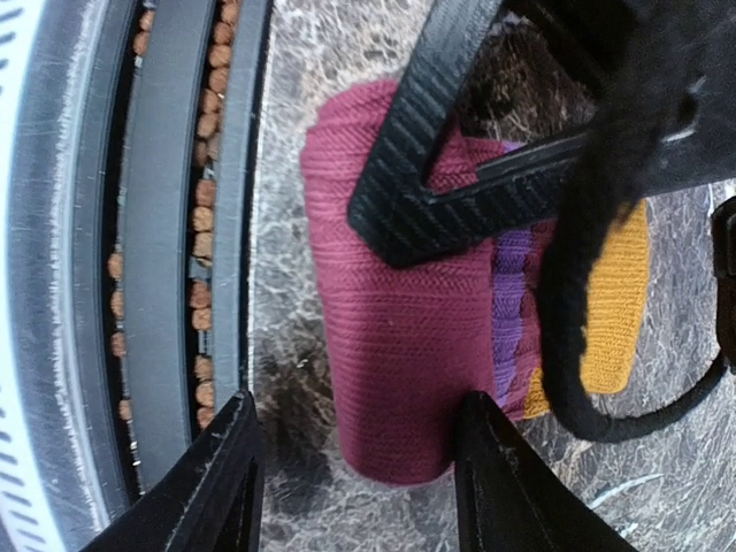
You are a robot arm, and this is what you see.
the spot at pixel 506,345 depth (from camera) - 0.102 meters
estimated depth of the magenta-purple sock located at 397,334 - 0.081 meters
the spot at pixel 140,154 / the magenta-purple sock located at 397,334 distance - 0.090 meters
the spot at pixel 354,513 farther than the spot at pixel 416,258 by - 0.045 meters
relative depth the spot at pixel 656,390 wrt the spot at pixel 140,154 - 0.023 meters
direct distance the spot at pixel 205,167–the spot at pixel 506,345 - 0.100 meters
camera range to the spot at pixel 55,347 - 0.102 meters
